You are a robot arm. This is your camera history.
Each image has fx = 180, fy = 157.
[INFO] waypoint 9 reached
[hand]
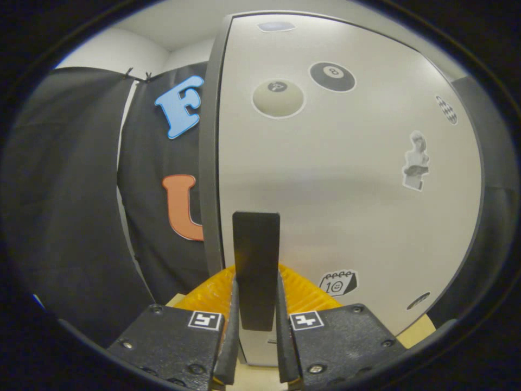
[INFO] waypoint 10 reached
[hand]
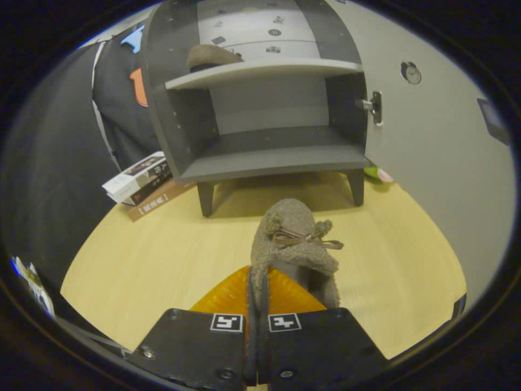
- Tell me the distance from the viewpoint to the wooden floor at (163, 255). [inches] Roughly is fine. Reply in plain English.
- Estimated at 11 in.
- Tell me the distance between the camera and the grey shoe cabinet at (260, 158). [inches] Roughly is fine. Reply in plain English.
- About 13 in from the camera.
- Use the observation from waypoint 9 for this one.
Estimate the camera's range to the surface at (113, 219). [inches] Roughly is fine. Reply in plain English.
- Approximately 25 in.
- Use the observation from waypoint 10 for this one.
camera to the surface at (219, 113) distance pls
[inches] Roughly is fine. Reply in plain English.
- About 18 in.
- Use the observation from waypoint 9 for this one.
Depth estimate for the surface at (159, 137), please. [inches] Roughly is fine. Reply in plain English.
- Its depth is about 28 in.
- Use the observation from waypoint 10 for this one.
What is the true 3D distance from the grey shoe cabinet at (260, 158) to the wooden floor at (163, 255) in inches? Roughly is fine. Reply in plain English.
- It comes to 11 in.
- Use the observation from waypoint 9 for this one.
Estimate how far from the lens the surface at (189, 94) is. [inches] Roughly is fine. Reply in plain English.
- 27 in, roughly.
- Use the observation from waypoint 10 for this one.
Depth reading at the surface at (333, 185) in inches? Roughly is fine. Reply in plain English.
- Looks like 16 in.
